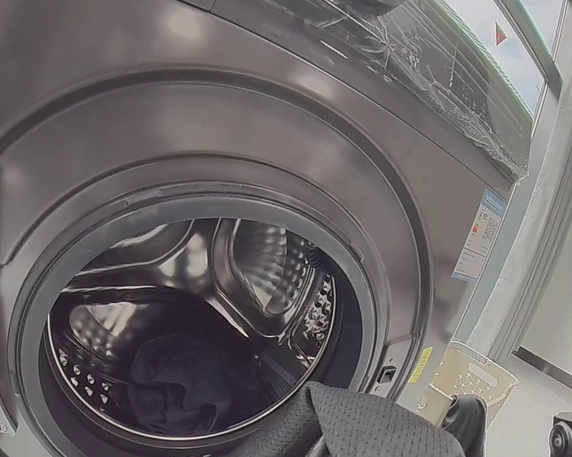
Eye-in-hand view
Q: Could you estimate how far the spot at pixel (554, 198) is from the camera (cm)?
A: About 140.3 centimetres
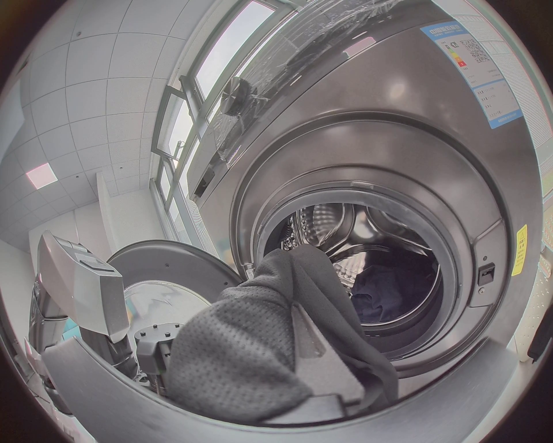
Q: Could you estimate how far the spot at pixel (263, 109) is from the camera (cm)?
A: About 16.0 centimetres
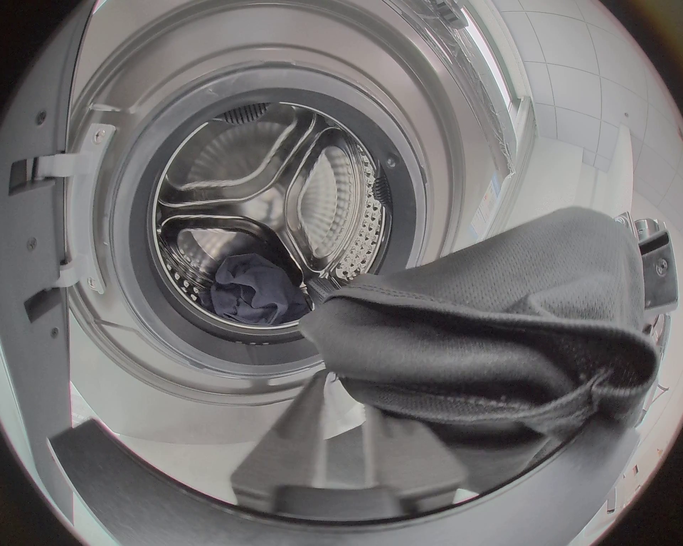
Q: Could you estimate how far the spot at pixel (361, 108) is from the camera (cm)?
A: About 11.2 centimetres
